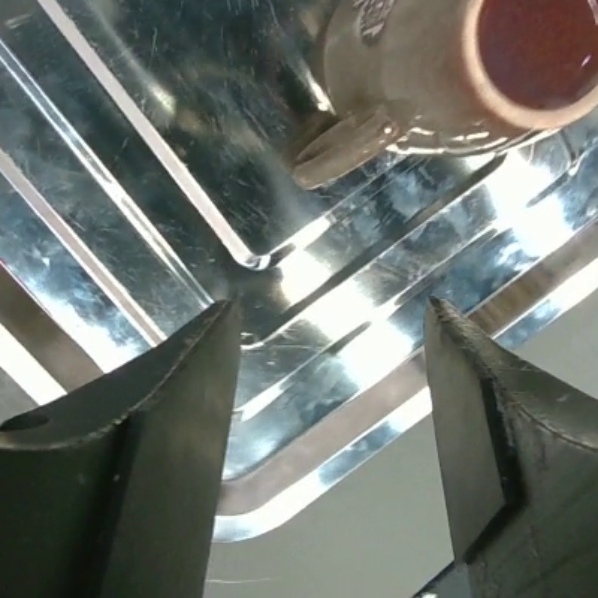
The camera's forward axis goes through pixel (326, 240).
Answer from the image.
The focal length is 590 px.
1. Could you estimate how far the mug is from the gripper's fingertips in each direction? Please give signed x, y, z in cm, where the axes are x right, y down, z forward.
(3.4, -6.3, -2.2)
